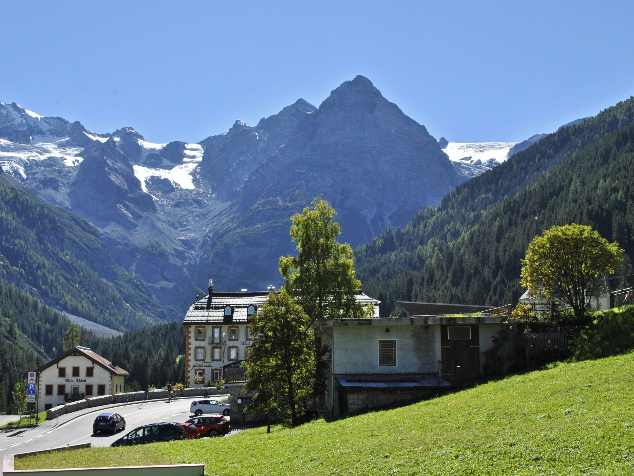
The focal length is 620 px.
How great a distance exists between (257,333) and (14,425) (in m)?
28.0

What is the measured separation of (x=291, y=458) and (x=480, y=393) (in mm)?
9288

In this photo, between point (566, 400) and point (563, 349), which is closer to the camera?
point (566, 400)

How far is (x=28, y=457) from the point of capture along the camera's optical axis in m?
24.0

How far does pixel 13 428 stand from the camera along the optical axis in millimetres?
48043

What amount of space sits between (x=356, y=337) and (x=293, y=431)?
7.36 m

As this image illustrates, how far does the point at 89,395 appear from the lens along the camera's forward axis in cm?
7899

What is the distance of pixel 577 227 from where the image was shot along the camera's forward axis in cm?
3388

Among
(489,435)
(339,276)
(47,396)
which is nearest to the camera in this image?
(489,435)

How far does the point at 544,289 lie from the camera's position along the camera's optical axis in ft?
114

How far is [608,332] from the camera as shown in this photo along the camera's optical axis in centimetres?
2825

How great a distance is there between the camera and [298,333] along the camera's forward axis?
1263 inches

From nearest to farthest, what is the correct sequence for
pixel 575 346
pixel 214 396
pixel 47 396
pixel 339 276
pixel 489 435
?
1. pixel 489 435
2. pixel 575 346
3. pixel 339 276
4. pixel 214 396
5. pixel 47 396

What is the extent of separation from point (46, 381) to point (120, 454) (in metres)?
61.1

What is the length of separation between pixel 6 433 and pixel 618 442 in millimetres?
42325

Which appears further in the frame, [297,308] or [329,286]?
[329,286]

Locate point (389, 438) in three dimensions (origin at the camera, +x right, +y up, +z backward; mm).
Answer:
(2374, -6586, -20385)

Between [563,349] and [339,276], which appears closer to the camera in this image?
[563,349]

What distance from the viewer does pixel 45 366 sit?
79209 millimetres

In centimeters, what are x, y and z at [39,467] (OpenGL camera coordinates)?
(-912, -755, -2038)

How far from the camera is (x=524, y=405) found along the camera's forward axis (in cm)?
2102

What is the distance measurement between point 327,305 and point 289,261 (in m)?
4.72

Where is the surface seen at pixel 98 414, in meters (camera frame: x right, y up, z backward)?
(-19.12, -15.39, -54.19)
